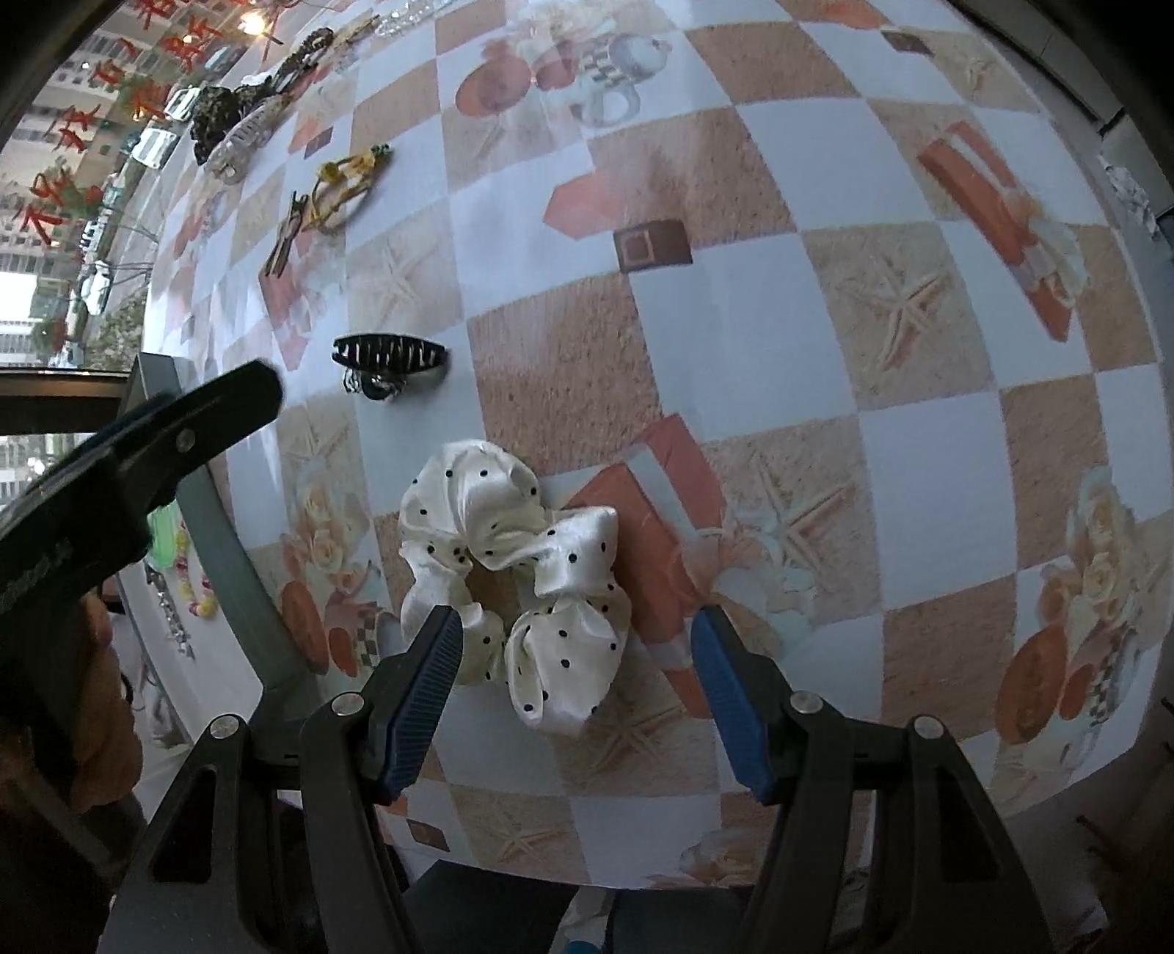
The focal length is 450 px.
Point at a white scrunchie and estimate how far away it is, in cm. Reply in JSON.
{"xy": [475, 505], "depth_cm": 13.8}
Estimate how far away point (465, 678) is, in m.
0.138
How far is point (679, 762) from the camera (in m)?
0.149
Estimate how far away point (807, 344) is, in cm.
12.6
